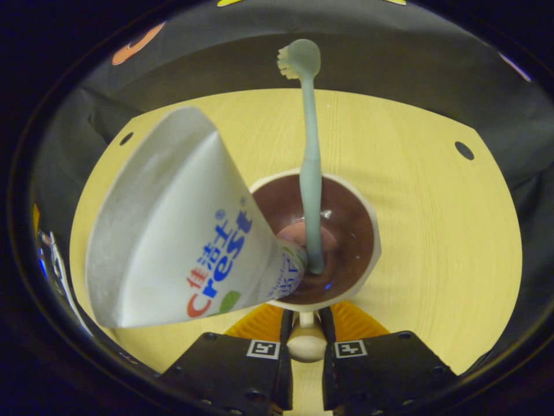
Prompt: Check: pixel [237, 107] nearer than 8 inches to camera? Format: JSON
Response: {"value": false}

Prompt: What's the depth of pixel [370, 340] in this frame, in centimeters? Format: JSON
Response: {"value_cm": 5.7}

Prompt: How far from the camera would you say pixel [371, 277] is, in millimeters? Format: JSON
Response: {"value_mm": 162}

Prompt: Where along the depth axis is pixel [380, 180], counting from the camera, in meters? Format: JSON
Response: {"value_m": 0.216}

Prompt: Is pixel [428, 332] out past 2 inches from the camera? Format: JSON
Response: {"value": true}

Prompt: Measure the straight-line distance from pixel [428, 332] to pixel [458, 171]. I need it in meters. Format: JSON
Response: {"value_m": 0.286}

